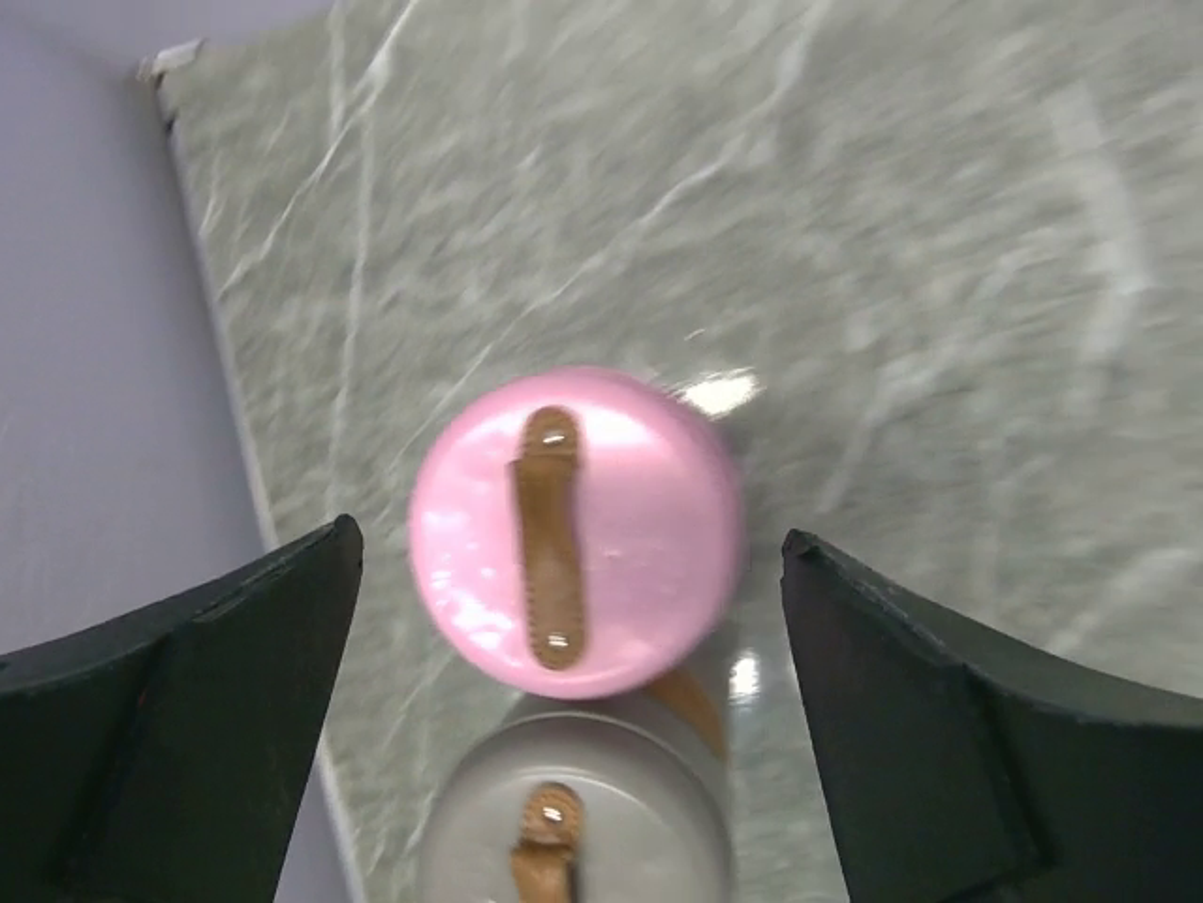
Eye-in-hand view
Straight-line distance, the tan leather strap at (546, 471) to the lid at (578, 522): 2 cm.
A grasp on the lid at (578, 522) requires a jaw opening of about 11 cm.
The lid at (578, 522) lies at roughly 23 cm from the camera.
